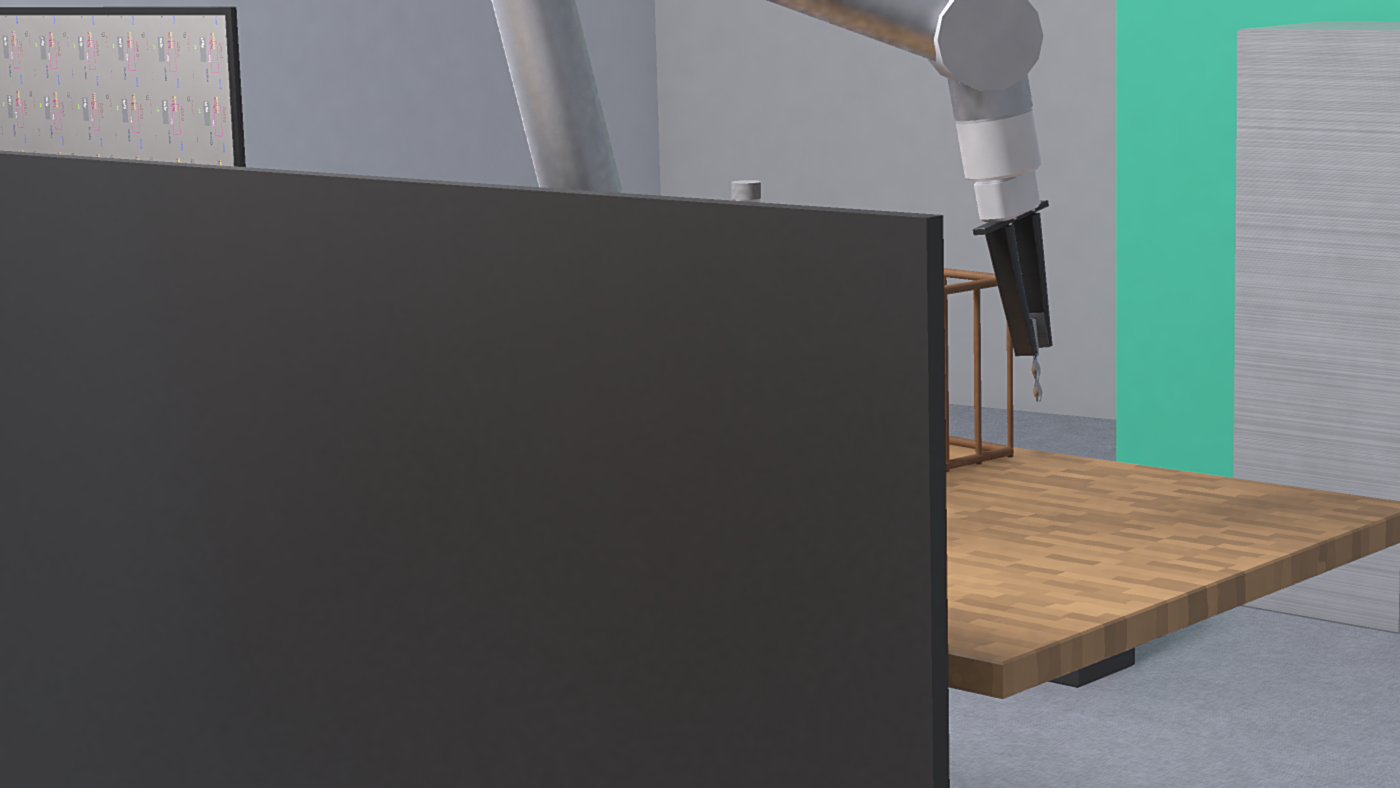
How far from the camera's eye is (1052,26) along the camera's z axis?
6.119 meters

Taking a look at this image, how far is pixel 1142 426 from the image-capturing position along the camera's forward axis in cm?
492.0

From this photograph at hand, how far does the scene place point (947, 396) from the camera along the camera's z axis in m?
2.687

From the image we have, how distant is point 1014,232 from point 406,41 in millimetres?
3831

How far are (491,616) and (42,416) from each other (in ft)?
2.197

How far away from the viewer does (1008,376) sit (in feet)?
9.017

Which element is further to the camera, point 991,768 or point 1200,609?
point 991,768

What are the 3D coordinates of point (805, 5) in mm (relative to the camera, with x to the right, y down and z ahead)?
(93, -341, 2308)

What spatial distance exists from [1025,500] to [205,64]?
962mm

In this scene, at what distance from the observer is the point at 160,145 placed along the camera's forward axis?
2.806m

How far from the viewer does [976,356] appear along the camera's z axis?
271.2 centimetres

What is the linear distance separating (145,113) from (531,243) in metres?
0.826

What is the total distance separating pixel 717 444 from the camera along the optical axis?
203.9cm

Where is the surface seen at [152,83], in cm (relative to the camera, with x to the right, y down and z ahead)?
(-58.3, -33.1, 279.8)

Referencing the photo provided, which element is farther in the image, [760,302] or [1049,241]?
[1049,241]

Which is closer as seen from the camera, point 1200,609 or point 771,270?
point 771,270

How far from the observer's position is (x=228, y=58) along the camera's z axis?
2718 mm

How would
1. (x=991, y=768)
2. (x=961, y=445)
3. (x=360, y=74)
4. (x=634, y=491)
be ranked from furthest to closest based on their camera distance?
(x=360, y=74) → (x=991, y=768) → (x=961, y=445) → (x=634, y=491)

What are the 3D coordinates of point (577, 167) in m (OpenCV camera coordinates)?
(-0.108, -0.199, 2.310)

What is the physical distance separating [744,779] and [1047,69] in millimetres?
4279

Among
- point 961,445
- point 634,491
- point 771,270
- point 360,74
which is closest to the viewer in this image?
point 771,270

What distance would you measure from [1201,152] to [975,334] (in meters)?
2.162

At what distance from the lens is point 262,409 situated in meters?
2.424
